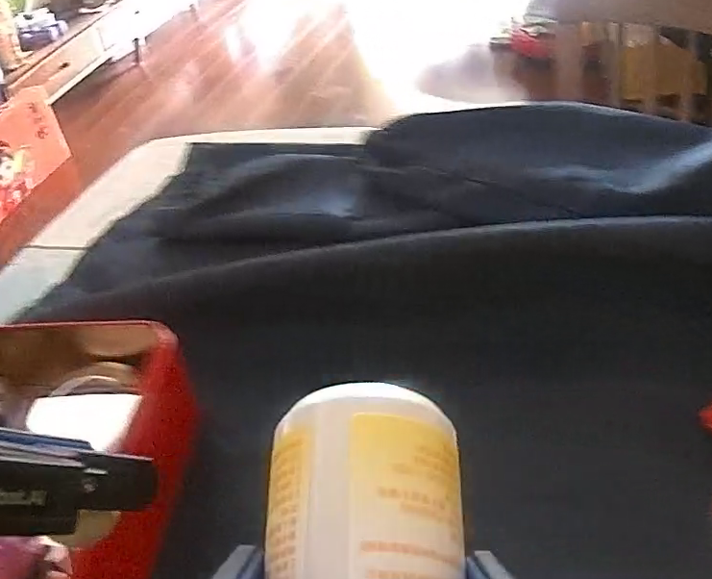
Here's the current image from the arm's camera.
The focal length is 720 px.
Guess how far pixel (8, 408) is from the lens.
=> Approximately 373 mm.
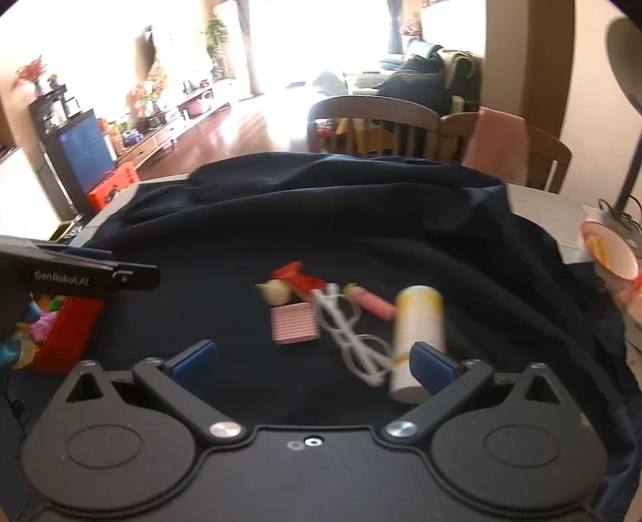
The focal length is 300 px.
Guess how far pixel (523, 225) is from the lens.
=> Approximately 311 mm.
